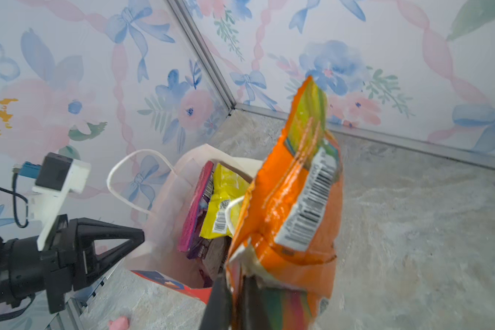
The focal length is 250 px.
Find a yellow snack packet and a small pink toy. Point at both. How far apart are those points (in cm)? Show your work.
Yellow snack packet: at (229, 184), depth ≈ 36.7 cm
Small pink toy: at (119, 325), depth ≈ 54.4 cm
Difference in the image plane ≈ 39.9 cm
Depth difference = 54.4 - 36.7 = 17.7 cm
Total distance = sqrt(difference in the image plane^2 + depth difference^2) = sqrt(39.9^2 + 17.7^2) = 43.6 cm
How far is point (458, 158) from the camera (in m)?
0.485
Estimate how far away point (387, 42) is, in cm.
43.8
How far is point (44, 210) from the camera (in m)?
0.275
